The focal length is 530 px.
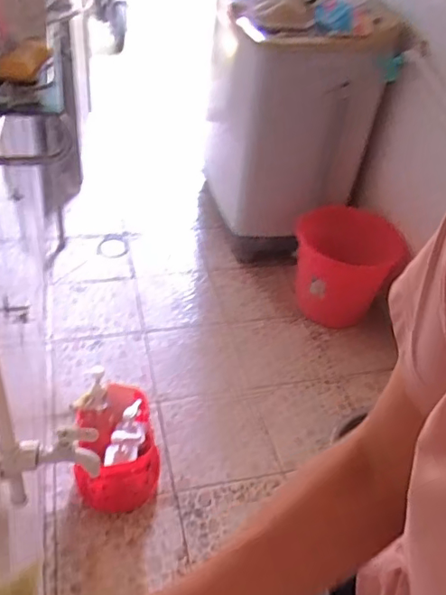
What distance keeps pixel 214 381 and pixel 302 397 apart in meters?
0.277

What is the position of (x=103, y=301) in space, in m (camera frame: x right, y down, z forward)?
(-0.421, 0.012, 1.884)

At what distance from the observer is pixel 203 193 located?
2.395 m

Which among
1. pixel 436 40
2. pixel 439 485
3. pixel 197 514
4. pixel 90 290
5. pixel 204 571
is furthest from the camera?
pixel 90 290

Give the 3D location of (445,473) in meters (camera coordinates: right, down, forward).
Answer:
(0.096, 0.076, 0.231)

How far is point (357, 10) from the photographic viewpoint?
1666 millimetres

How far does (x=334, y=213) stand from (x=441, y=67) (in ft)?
1.838

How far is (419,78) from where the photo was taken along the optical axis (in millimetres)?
1652

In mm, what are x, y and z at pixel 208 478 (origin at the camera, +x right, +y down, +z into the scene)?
(-39, 476, 1413)

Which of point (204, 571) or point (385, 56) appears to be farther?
point (385, 56)

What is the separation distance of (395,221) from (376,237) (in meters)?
0.094

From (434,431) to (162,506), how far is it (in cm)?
122.9

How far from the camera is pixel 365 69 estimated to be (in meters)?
1.649

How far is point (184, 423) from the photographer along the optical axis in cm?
153.4

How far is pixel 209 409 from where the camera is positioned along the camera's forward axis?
1.581 meters

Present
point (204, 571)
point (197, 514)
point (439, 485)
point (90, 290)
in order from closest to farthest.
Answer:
point (439, 485) < point (204, 571) < point (197, 514) < point (90, 290)

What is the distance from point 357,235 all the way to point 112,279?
88.7 centimetres

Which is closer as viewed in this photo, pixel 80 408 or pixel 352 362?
pixel 80 408

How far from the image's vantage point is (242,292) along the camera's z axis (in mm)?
1968

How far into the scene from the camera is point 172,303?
188.5 centimetres

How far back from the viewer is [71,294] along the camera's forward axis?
1868mm

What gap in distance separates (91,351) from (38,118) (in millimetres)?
1059

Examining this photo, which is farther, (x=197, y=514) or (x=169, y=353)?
(x=169, y=353)
